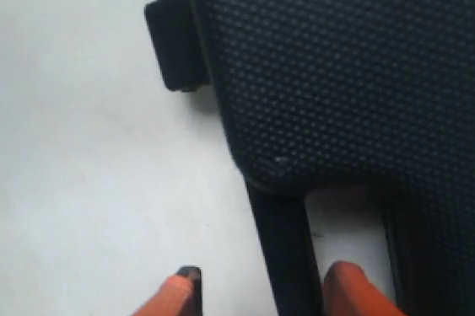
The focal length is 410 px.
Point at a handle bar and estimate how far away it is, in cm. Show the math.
Location: (278, 228)
Edge pixels: (273, 298), (320, 286)
Apparent size = sqrt((320 - 273)^2 + (298 - 286)^2) = 49 px
Physical size: about 1.4 cm
Distance = focal length * physical size / apparent size = 410 * 1.4 / 49 = 11.7 cm
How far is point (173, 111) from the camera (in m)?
0.148
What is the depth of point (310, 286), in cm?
12.2
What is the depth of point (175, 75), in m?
0.124
